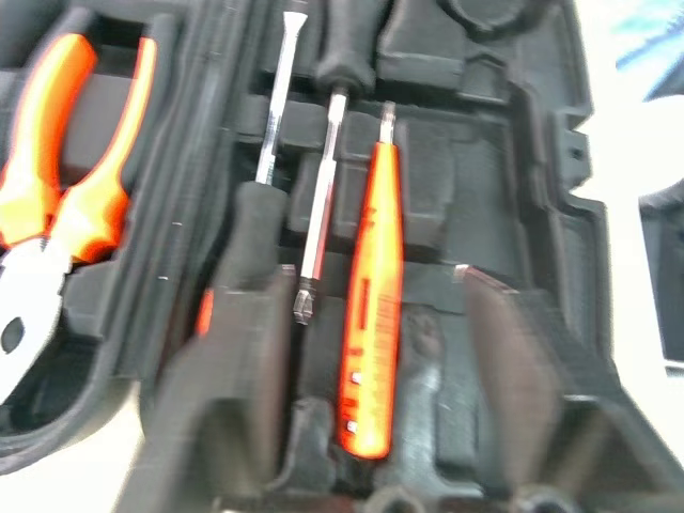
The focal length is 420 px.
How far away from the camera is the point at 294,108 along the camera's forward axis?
158mm

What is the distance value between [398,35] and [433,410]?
0.479 feet

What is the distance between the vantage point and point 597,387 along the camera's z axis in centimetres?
6.8

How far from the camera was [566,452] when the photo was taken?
0.073 meters

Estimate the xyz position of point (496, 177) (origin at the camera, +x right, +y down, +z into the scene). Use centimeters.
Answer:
(6.4, -3.4, 17.4)

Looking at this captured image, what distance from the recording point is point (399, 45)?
171mm

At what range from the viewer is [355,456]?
0.123 m

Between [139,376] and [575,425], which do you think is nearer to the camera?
[575,425]

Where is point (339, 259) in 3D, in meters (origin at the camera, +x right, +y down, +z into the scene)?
(-0.001, 0.000, 0.153)

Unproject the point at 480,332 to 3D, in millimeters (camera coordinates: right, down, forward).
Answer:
(36, 19, 110)

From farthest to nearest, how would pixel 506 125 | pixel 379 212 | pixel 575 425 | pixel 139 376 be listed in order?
pixel 506 125, pixel 379 212, pixel 139 376, pixel 575 425

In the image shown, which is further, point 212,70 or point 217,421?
point 212,70

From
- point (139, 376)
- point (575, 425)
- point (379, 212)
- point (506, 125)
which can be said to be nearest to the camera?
point (575, 425)

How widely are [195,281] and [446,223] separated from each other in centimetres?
8.7

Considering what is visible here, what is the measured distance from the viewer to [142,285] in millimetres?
128

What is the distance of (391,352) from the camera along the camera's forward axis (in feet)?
0.429

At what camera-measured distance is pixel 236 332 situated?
74mm

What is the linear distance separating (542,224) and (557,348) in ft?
0.311

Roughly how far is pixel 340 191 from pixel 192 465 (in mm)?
105

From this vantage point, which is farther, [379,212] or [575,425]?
[379,212]

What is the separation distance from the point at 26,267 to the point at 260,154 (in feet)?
0.275

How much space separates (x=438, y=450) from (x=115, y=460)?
0.341 feet

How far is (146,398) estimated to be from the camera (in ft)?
0.387
